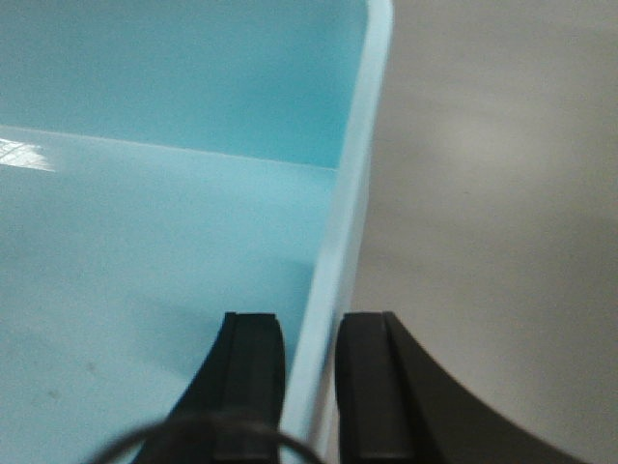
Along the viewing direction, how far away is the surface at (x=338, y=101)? 19.2 centimetres
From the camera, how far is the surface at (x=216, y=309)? 21.8 centimetres
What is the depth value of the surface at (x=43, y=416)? 21.4 centimetres
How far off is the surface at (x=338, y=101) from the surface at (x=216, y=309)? 10.7 centimetres
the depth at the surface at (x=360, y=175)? 11.6 centimetres
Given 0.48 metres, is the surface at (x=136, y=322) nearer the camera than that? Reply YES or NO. YES
